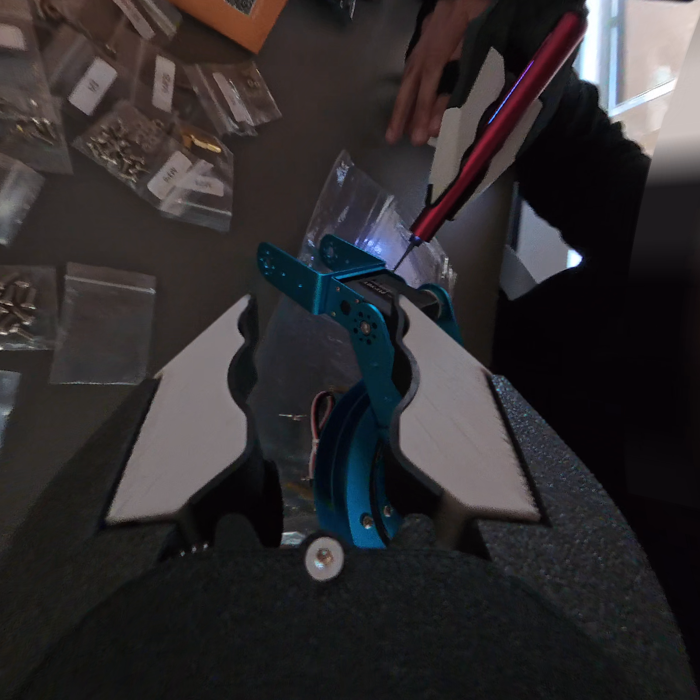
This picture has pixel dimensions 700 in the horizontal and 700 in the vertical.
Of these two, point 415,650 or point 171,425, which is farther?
point 171,425

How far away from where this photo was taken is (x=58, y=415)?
0.524 ft

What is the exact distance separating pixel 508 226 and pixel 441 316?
329 millimetres

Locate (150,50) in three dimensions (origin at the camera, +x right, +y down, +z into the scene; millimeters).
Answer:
(-115, -174, 188)

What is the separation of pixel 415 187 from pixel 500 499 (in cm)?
33.4

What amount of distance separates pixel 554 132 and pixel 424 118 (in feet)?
0.720

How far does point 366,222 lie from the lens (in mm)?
296

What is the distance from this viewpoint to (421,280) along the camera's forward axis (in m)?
0.337

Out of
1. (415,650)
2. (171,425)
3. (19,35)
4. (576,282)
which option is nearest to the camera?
(415,650)

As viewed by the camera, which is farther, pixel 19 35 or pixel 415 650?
pixel 19 35

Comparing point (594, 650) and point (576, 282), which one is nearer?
point (594, 650)

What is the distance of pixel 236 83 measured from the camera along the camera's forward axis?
0.223 metres

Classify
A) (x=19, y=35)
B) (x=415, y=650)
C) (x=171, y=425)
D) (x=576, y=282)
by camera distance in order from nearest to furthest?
(x=415, y=650) → (x=171, y=425) → (x=19, y=35) → (x=576, y=282)

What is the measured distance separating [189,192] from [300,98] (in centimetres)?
13.2

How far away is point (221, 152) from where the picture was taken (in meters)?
0.213

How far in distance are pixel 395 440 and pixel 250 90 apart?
0.871ft

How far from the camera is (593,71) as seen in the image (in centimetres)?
216.0

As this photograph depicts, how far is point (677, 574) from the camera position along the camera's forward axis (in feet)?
0.947

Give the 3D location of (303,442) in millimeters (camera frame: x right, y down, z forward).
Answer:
(-33, 63, 245)

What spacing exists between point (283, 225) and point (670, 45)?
9.722 ft

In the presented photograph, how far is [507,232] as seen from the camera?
0.452 m

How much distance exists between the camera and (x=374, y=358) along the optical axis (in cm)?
17.2

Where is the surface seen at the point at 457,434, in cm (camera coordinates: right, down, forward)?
(2.3, 1.8, 7.8)
